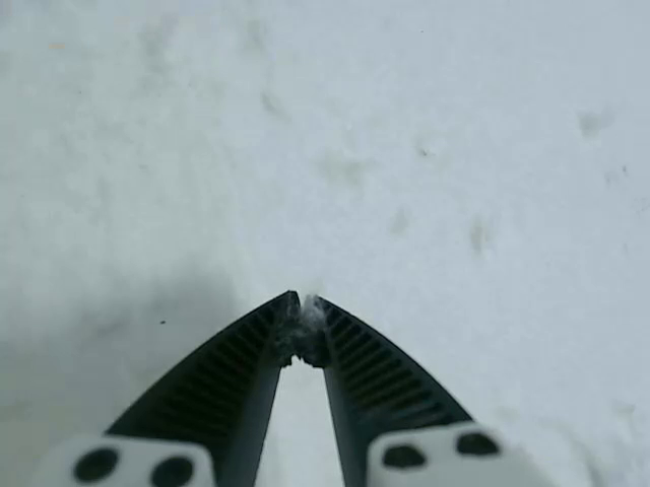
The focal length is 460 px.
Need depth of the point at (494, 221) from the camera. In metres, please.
About 0.167 metres.
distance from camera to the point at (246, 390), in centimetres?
About 9.5 centimetres from the camera.
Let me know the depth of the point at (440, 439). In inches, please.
The depth is 3.1 inches.
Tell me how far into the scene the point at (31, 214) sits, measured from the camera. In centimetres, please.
Approximately 11.9 centimetres.
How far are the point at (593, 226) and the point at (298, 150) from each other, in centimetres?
Around 12.2 centimetres.
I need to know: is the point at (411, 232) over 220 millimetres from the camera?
nope
